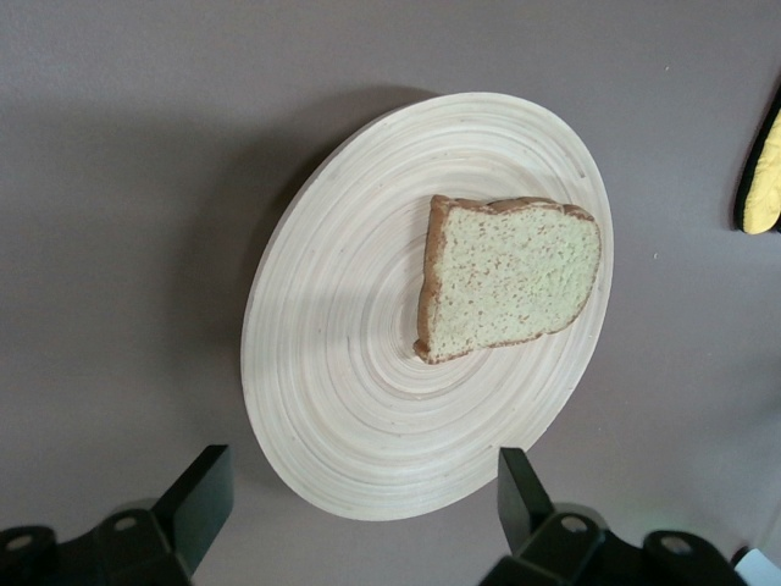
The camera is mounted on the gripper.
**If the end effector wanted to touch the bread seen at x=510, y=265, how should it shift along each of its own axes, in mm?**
right 92, up 70, forward 178

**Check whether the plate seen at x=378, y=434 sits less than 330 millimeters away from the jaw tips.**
Yes.

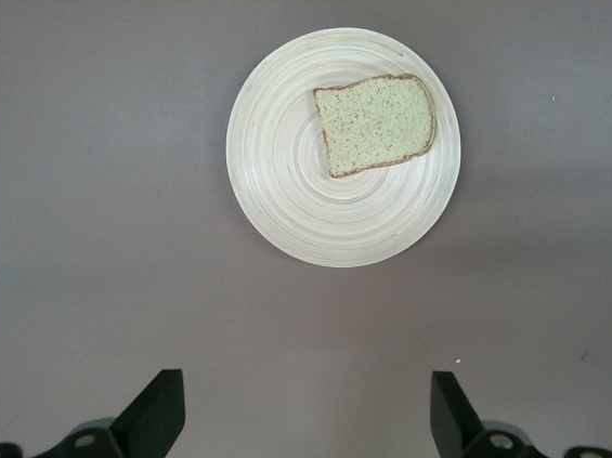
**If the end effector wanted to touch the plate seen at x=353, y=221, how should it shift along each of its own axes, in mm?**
right 37, up 48, forward 422

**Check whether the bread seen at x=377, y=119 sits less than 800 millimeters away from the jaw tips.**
Yes.

